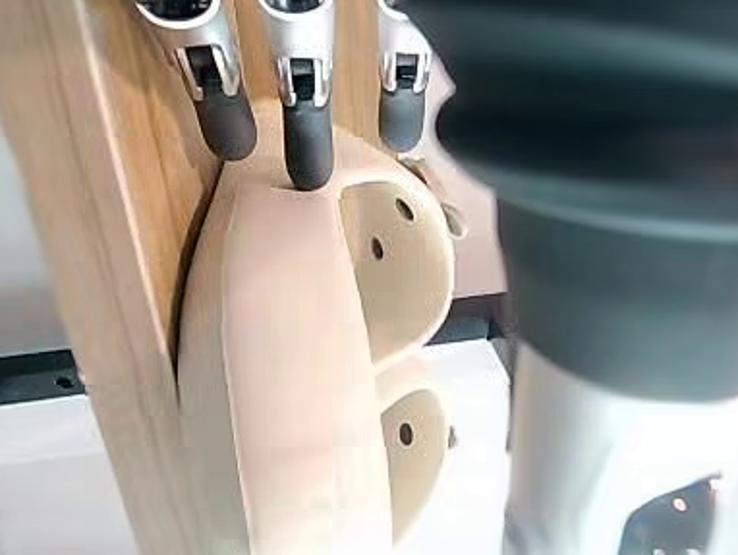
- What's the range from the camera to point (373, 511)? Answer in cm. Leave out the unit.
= 11.7
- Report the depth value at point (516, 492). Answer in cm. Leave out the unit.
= 7.7
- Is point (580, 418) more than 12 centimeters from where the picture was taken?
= no
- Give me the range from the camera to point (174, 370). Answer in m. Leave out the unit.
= 0.108
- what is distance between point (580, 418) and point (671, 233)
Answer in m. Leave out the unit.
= 0.024
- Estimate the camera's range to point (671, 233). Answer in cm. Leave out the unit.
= 4.9
